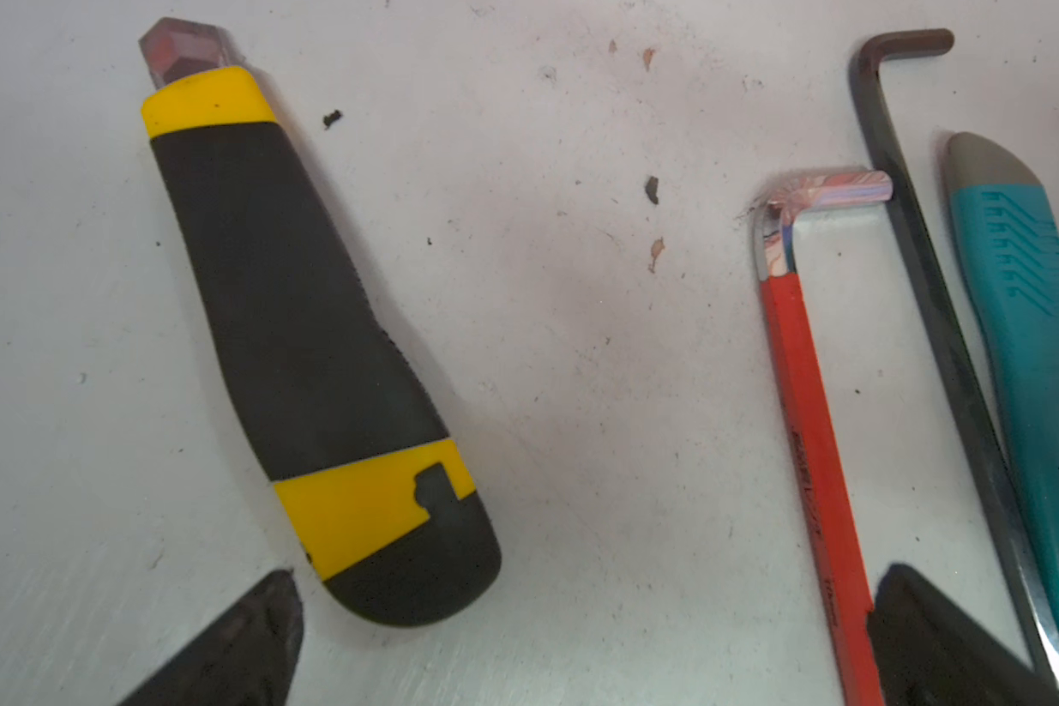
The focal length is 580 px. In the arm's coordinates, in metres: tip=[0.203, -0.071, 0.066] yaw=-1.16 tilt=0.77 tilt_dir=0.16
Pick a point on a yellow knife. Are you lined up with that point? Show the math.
Yellow knife: at (303, 344)
Where the gripper would land, going straight down: (522, 551)
Offset right in the image: about -0.055 m
Offset up in the image: about 0.047 m
Image right, in the arm's axes = (cos(yaw), sin(yaw)) = (cos(-1.16), sin(-1.16)) = (0.399, -0.917)
Image up, in the arm's axes = (-sin(yaw), cos(yaw)) = (0.917, 0.399)
Move = offset right * image right + offset up * image up = -0.055 * (0.399, -0.917) + 0.047 * (0.917, 0.399) = (0.021, 0.069) m
Target = tip + move = (0.203, -0.071) + (0.021, 0.069) = (0.224, -0.002) m
Length of the move = sqrt(0.021^2 + 0.069^2) = 0.072 m
Lined up (within 0.02 m)? 0.072 >= 0.02, so no
